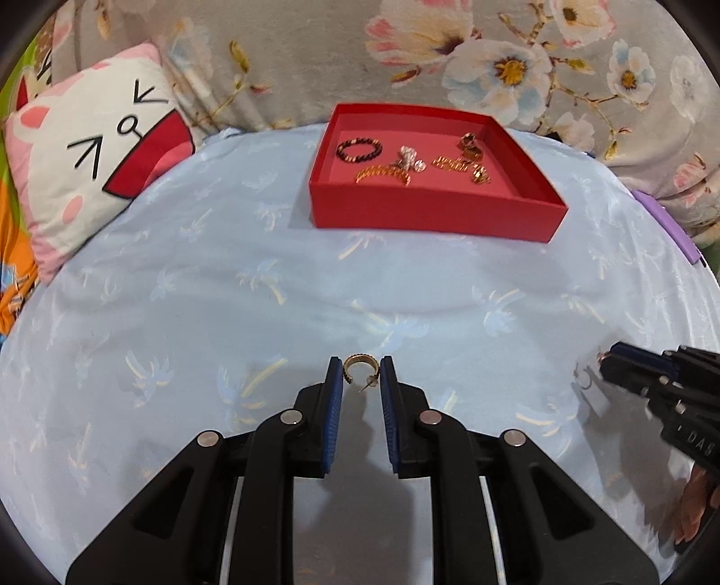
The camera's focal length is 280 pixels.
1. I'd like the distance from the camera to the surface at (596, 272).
211 millimetres.
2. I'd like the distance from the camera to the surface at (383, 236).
236 millimetres.
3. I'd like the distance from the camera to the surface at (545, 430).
122 millimetres.
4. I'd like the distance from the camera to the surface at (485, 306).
185 millimetres.
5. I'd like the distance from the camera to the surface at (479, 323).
175 millimetres.
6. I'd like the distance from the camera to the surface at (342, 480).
113 millimetres.
